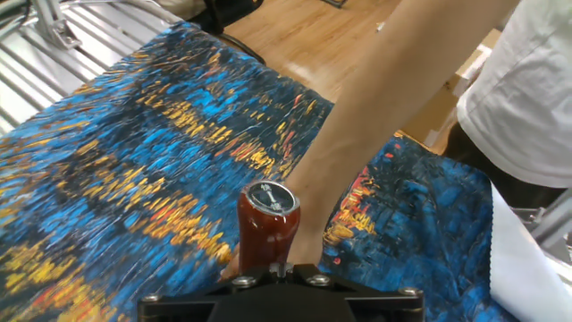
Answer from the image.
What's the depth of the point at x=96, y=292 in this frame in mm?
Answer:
Estimated at 434 mm.
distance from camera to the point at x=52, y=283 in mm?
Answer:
Approximately 435 mm.
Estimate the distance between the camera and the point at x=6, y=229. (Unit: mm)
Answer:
Roughly 468 mm.
